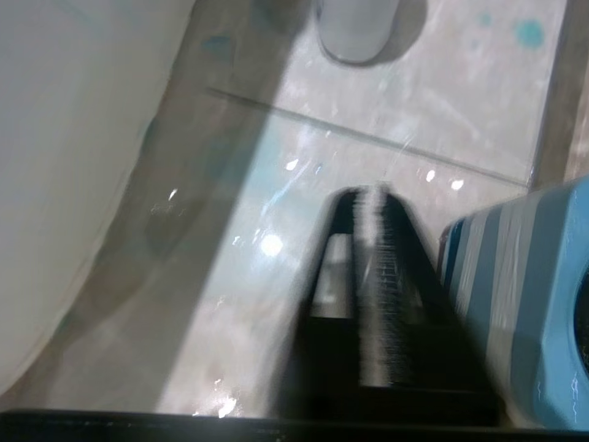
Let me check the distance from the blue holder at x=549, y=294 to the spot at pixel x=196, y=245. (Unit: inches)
9.3in
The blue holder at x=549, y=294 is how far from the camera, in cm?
14.5cm
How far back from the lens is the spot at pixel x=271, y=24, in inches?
13.0in
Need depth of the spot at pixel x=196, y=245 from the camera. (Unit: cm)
30.6cm
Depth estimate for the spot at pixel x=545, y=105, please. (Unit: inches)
12.5in
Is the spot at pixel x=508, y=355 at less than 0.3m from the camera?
Yes
